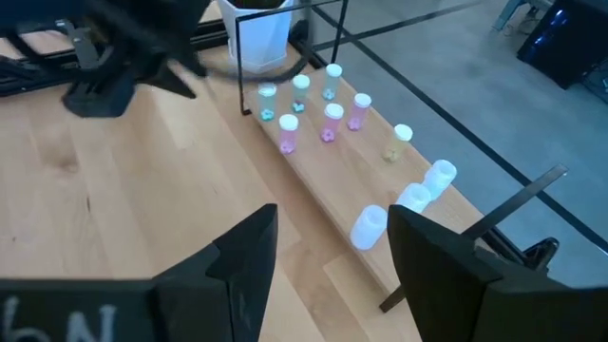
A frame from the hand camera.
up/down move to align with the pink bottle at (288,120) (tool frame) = Down by 3.6 cm
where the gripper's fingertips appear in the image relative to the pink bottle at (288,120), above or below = Below
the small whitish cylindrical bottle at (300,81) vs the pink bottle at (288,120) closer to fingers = The pink bottle
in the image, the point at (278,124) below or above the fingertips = Above
